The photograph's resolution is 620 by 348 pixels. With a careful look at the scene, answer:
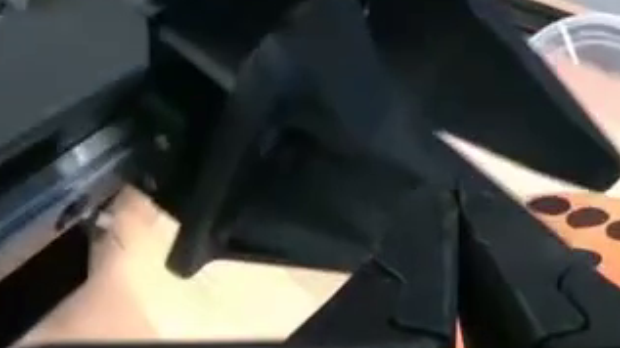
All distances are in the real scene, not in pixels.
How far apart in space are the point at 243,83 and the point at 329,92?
16mm

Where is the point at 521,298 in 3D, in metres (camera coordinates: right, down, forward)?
(0.023, 0.013, 0.067)

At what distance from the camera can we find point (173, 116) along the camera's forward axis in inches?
4.99

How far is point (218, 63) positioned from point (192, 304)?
0.407 meters

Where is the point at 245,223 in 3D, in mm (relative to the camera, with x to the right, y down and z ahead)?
(-13, 10, 138)

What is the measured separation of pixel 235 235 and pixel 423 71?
0.194 feet

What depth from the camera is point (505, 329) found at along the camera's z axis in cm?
7.4

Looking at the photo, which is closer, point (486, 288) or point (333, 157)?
point (486, 288)

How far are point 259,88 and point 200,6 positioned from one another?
0.021 meters

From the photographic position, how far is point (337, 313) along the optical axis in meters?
0.065

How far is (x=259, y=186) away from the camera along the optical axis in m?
0.133

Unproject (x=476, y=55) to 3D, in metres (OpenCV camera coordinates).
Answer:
(0.040, -0.028, 0.146)

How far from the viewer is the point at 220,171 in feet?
0.415

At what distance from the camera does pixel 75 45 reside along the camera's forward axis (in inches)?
4.34

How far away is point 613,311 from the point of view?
0.200 feet

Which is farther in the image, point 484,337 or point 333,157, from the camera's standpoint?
point 333,157

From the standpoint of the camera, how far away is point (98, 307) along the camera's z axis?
0.550 metres

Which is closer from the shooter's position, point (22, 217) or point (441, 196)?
point (441, 196)

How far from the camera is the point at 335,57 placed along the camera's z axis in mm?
122

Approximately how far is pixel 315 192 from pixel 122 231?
47.5 centimetres

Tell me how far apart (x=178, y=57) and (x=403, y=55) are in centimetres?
5.8
